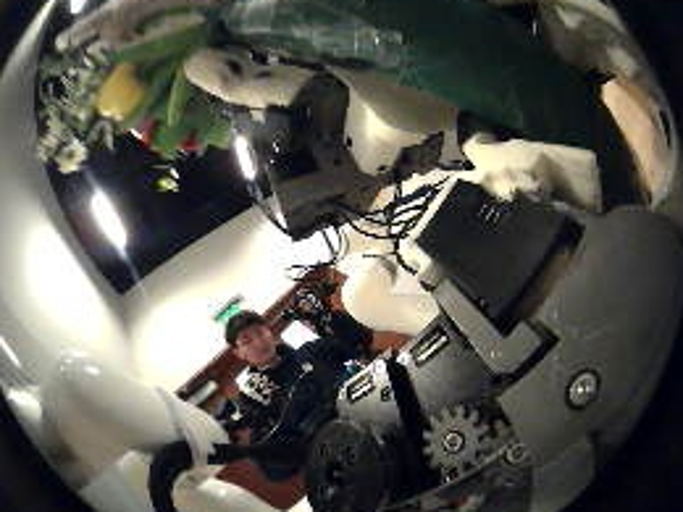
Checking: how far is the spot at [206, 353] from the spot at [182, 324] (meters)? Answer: ~0.372 m
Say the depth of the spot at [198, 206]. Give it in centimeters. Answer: ~204.6 cm
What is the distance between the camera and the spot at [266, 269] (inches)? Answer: ~78.0 in
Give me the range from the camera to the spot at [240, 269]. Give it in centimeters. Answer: ~192.7 cm
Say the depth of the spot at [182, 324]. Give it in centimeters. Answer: ~142.1 cm
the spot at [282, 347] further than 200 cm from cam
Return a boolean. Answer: false
